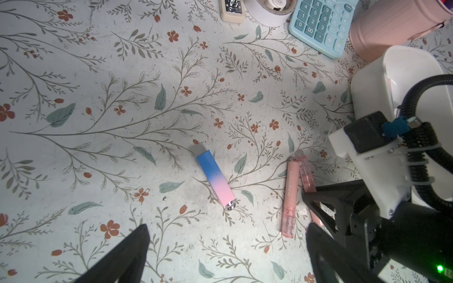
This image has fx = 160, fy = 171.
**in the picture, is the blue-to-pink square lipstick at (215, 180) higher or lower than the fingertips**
Higher.

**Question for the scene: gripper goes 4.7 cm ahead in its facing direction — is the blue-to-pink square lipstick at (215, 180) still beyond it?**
Yes.

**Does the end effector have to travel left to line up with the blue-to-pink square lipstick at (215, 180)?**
Yes.

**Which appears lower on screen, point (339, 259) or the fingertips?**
Point (339, 259).

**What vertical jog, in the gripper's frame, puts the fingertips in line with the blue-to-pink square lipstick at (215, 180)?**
4.3 cm down.

